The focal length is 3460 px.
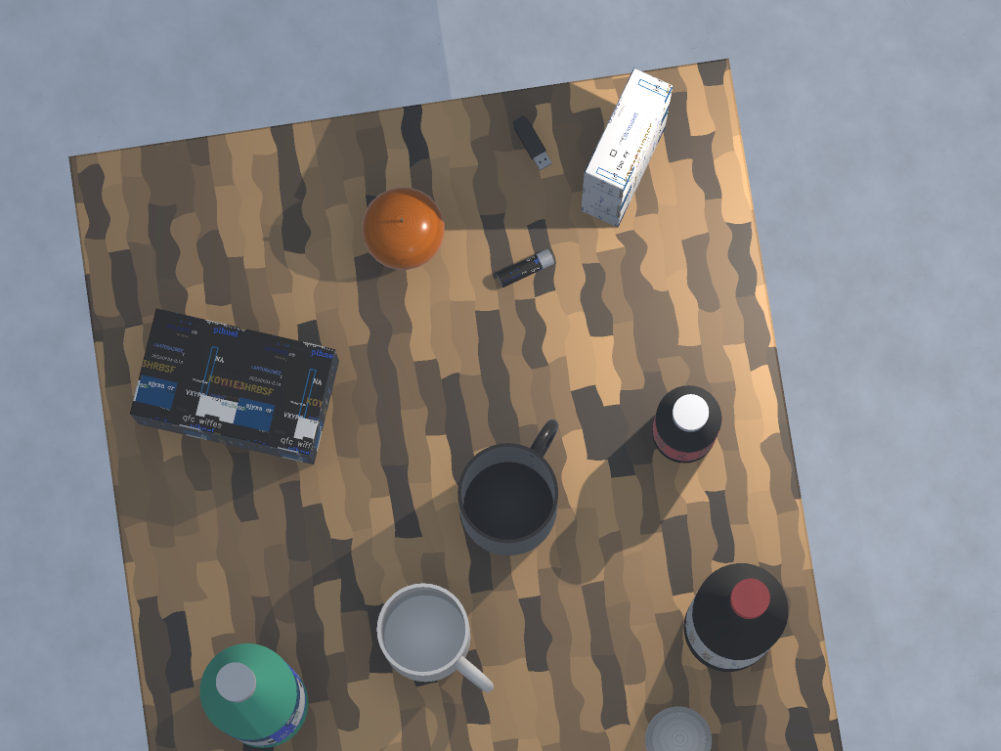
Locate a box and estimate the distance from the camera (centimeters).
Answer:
[235,386], 294.5 centimeters

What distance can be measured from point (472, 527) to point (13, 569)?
1.176 meters

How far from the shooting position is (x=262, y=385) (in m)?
2.945

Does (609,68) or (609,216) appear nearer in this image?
(609,216)

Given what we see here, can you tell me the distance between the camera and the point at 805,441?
394.8 centimetres

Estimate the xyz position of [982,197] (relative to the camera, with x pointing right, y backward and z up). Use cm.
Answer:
(55.5, -398.9, 20.5)

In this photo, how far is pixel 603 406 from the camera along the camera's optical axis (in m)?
3.008

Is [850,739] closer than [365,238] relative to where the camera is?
No

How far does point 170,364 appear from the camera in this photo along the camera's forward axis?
2949 millimetres

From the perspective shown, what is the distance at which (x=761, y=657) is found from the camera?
293.4 cm

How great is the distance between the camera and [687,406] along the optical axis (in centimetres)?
288.5

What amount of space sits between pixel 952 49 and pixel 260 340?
1335 millimetres

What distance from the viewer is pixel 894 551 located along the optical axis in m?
3.928

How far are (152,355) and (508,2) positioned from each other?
1194mm

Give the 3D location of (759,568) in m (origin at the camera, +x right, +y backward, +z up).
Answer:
(0.209, -2.795, -0.156)

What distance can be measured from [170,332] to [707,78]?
52.4 centimetres

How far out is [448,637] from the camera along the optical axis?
117.12 inches

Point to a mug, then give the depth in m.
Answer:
(427,635), 2.975 m
